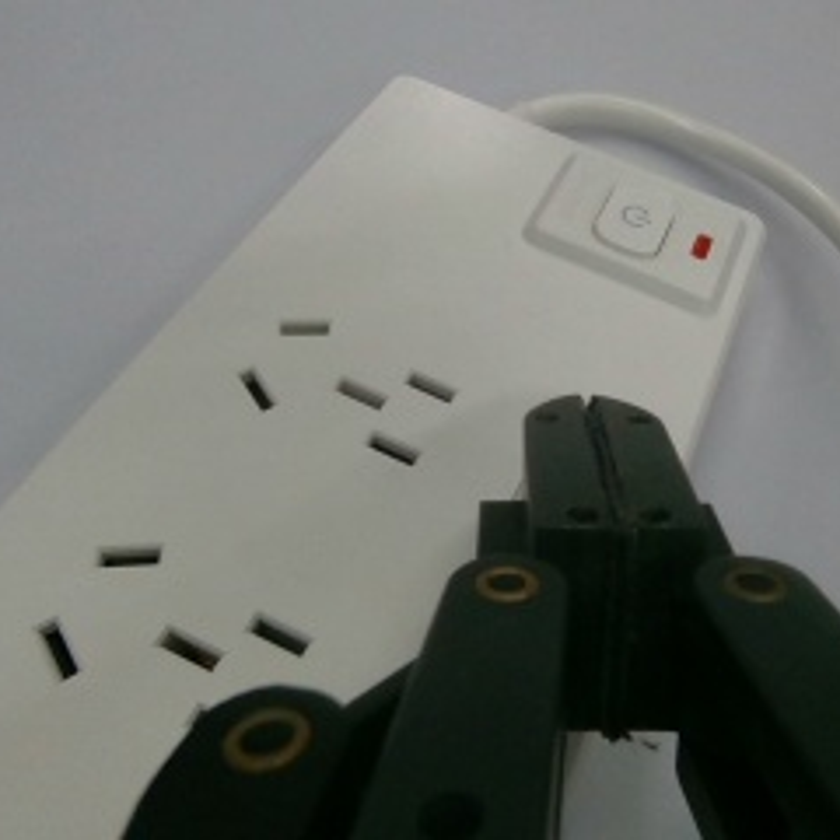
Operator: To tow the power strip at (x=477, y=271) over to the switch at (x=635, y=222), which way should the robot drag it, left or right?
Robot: right
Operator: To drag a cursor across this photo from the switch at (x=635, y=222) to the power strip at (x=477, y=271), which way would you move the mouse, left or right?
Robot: left
